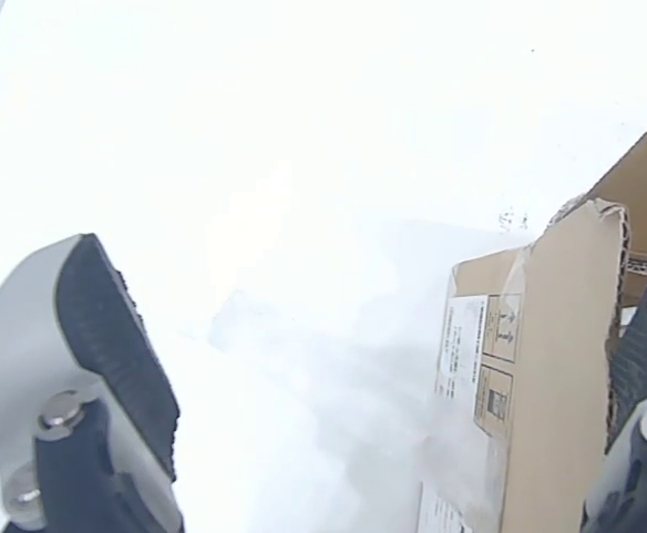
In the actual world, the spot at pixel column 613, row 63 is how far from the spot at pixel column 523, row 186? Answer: 132 mm or so.
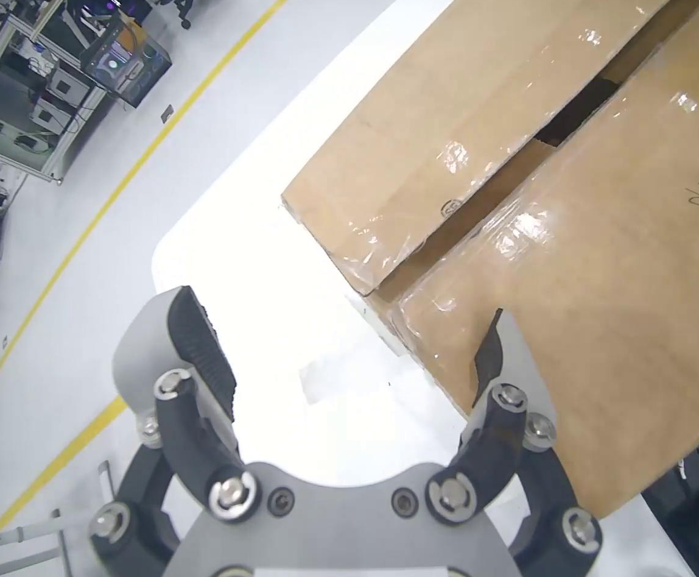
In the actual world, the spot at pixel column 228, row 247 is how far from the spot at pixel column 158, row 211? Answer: 1637 mm or so.
